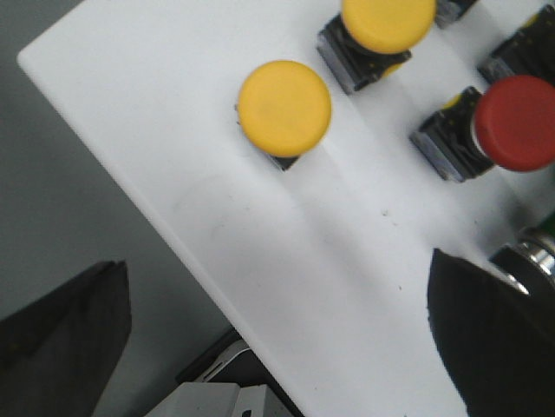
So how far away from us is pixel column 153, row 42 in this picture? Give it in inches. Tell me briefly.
From the lens, pixel column 153, row 42 is about 9.5 in away.
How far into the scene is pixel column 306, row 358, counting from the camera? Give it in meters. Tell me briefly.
The camera is separated from pixel column 306, row 358 by 0.243 m.
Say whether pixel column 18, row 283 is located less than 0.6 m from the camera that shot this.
No
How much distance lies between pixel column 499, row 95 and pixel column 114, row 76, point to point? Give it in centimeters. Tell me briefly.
Pixel column 499, row 95 and pixel column 114, row 76 sit about 19.5 cm from each other.
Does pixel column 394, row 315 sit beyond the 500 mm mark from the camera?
No
